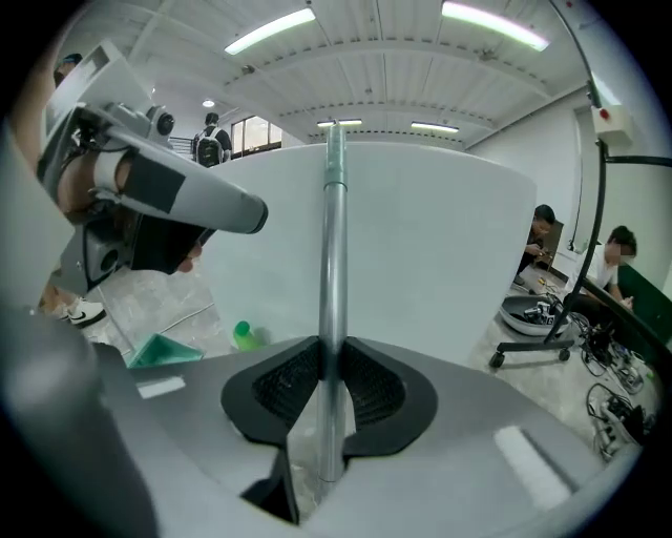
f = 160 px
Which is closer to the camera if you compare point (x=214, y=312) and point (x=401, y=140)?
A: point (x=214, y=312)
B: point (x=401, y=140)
A
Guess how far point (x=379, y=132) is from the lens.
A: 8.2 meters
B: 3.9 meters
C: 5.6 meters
B
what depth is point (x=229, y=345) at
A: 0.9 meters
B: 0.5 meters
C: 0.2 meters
B
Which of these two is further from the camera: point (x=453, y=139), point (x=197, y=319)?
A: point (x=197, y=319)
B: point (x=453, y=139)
B
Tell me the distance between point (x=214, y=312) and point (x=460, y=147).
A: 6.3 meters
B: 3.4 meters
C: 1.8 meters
A
